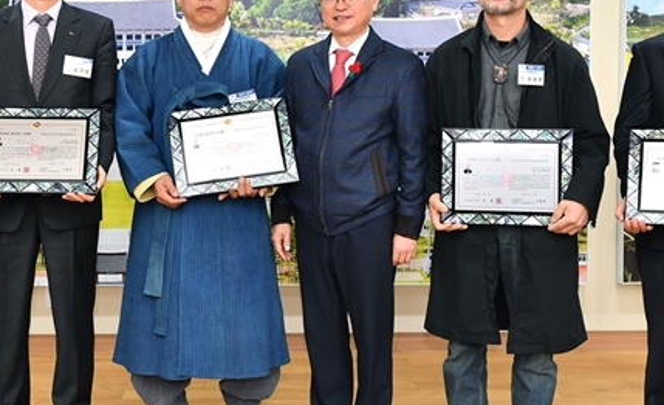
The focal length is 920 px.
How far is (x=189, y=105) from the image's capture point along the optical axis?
3125mm

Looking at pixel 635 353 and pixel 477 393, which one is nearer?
pixel 477 393

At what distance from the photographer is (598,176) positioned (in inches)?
119

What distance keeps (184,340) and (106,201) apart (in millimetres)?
1911

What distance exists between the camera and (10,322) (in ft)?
10.5

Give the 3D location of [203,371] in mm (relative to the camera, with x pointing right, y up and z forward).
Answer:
(-446, -587, 3187)

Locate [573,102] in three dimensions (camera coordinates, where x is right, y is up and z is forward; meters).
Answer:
(0.79, 0.33, 3.02)

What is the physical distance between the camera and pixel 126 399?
4075mm

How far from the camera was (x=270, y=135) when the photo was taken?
3.10 m

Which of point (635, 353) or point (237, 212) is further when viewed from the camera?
point (635, 353)

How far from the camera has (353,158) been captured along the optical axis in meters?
3.07

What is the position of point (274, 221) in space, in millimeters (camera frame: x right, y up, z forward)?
(-210, -71, 3359)

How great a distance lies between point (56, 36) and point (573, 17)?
290 cm

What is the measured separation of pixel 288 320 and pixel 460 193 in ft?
7.28

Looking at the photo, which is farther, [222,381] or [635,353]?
[635,353]

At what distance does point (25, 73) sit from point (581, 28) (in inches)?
119

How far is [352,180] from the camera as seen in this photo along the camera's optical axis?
10.1ft

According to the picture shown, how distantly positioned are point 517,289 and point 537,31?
0.85 meters

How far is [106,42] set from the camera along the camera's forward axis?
3.21m

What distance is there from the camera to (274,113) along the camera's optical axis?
10.2 feet

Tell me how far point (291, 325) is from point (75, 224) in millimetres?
2067
